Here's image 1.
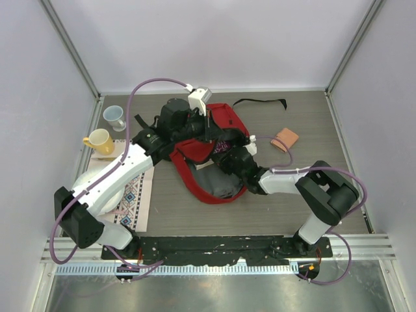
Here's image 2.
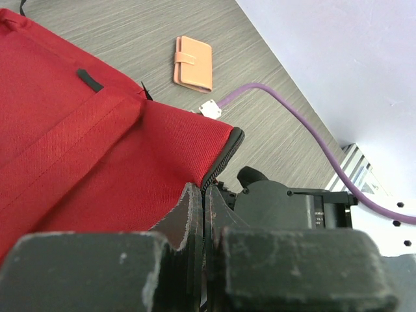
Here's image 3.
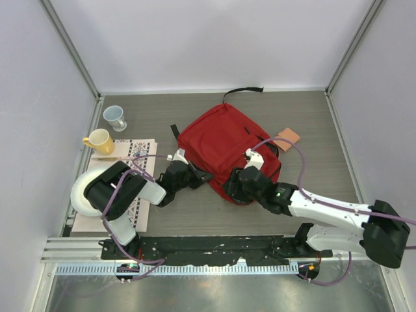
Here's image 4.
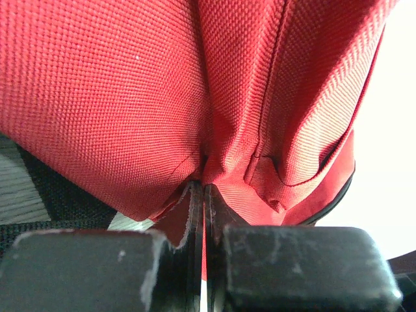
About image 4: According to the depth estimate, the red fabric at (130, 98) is 10 centimeters from the camera.
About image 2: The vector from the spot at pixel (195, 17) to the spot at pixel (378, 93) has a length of 46 centimeters.
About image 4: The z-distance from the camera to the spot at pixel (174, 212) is 10 centimeters.
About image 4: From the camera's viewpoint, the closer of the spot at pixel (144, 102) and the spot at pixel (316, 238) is the spot at pixel (316, 238).
